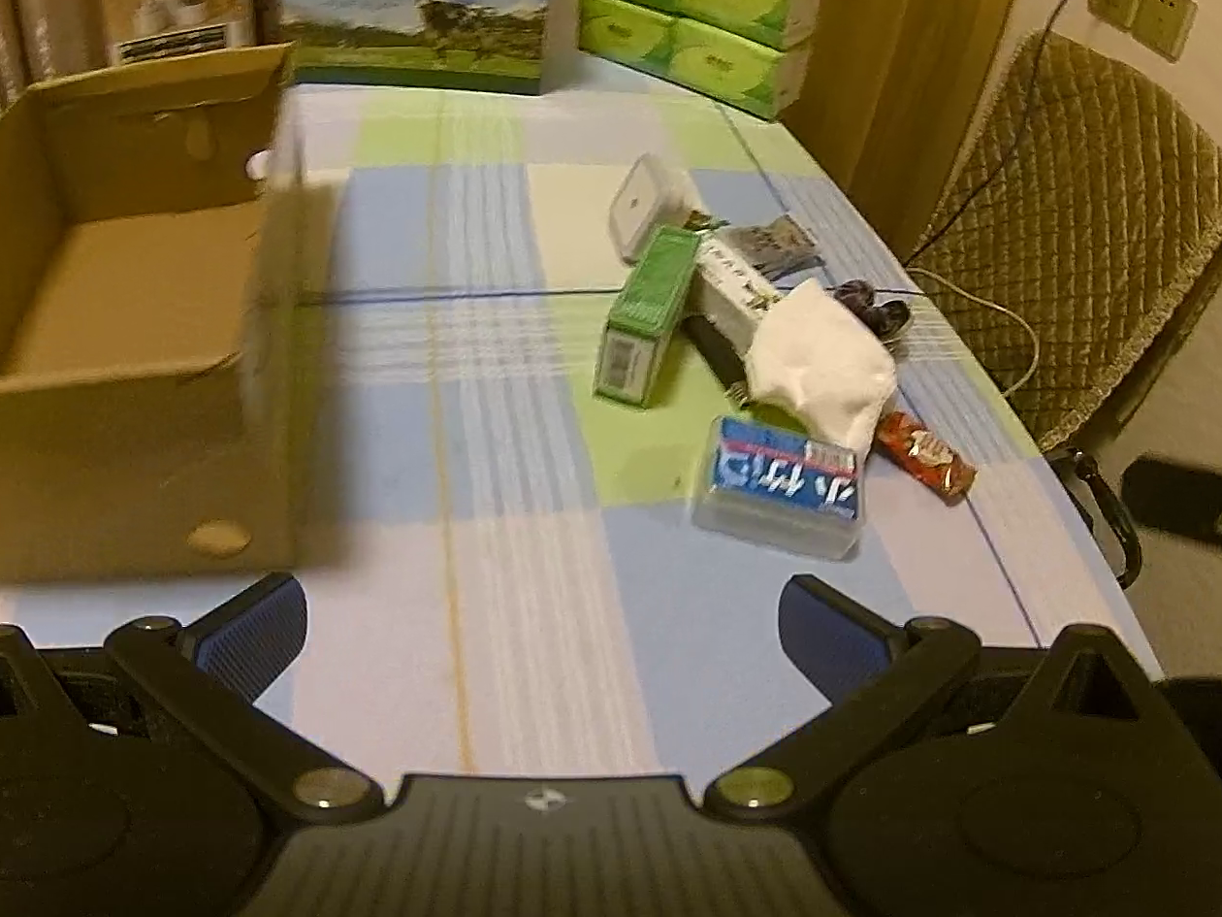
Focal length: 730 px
A gripper closing on the green box @ (647, 311) needs an opening of about 4 cm.
Of the green box @ (647, 311) and the cardboard box @ (54, 385), the one with the larger depth is the green box.
